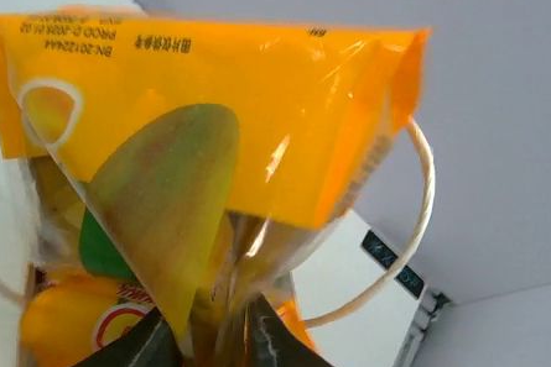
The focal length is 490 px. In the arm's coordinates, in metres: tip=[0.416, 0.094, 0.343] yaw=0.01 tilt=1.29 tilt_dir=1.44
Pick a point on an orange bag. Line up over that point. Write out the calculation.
Orange bag: at (211, 94)
Going straight down, the gripper lands at: (215, 303)
Offset right in the picture ≈ -0.021 m
Offset up in the picture ≈ 0.040 m
Picture right, in the arm's axes = (cos(yaw), sin(yaw)) = (cos(0.01), sin(0.01)) = (1.000, 0.010)
Picture up, in the arm's axes = (-sin(yaw), cos(yaw)) = (-0.010, 1.000)
Move = offset right × picture right + offset up × picture up = -0.021 × (1.000, 0.010) + 0.040 × (-0.010, 1.000) = (-0.021, 0.040) m
Goal = tip + move = (0.416, 0.094) + (-0.021, 0.040) = (0.395, 0.134) m
Distance to move = √((-0.021)² + 0.040²) = 0.045 m
Already lined up (within 0.02 m)? 0.045 ≥ 0.02, so no
